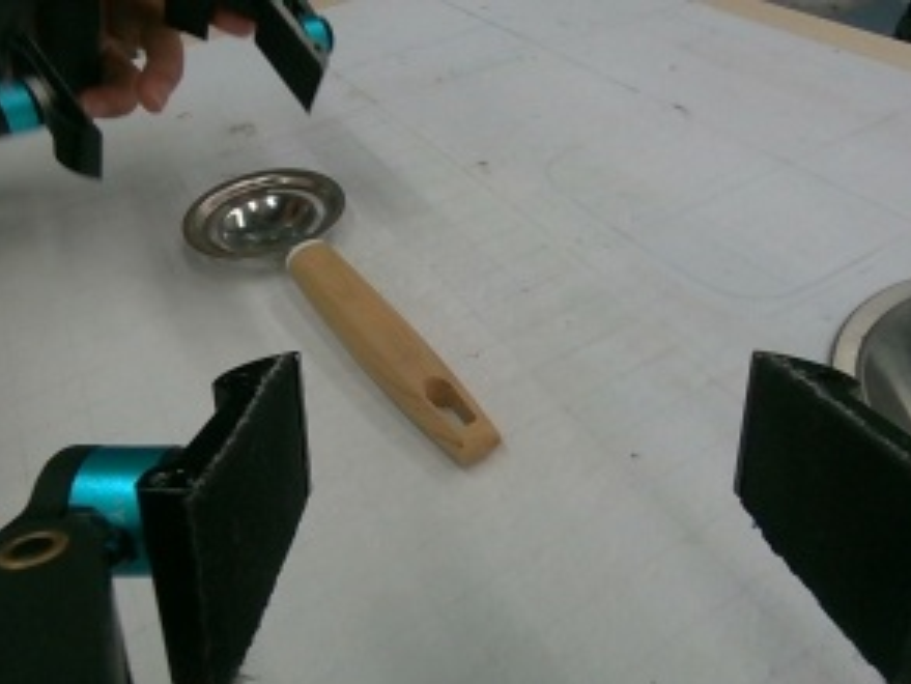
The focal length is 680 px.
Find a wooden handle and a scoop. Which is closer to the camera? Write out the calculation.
Wooden handle: pixel (387, 346), depth ~ 23.2 cm
Scoop: pixel (268, 212), depth ~ 32.4 cm
Compare the depths: 23.2 < 32.4
Closer to the camera: wooden handle
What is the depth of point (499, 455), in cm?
21.5
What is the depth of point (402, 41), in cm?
48.2
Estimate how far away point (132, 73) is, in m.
0.29
